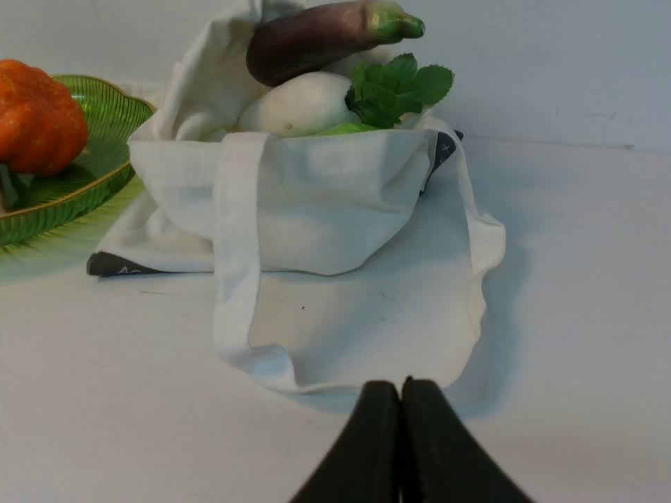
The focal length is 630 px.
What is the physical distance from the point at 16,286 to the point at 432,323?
0.25m

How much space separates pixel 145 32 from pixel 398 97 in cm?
25.8

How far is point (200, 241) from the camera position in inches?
16.35

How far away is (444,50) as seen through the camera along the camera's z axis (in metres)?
0.53

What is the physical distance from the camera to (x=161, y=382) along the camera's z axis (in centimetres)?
32.7

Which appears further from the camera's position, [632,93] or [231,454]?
[632,93]

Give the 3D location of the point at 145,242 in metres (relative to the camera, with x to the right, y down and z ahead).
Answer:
(-0.123, -0.006, 0.418)

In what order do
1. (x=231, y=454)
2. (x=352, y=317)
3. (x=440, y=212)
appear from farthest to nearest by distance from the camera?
(x=440, y=212) → (x=352, y=317) → (x=231, y=454)

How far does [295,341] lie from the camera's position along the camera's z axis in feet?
1.17

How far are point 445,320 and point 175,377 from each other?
154 mm

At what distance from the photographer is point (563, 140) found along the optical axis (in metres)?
0.56

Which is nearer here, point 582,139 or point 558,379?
point 558,379

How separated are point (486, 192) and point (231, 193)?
23.9 centimetres

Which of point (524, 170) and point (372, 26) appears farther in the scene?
point (524, 170)

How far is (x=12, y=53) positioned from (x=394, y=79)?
0.37m

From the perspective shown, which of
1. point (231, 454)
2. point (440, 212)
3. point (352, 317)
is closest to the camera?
point (231, 454)

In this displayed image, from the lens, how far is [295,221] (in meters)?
0.38

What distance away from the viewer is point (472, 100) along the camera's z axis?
0.55 metres

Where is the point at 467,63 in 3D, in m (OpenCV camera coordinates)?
(0.110, -0.157, 0.529)

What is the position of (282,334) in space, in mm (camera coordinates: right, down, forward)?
(-30, 47, 360)

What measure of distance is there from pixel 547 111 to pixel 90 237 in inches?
15.03

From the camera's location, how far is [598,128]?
0.55 metres

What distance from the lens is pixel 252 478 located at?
0.28m
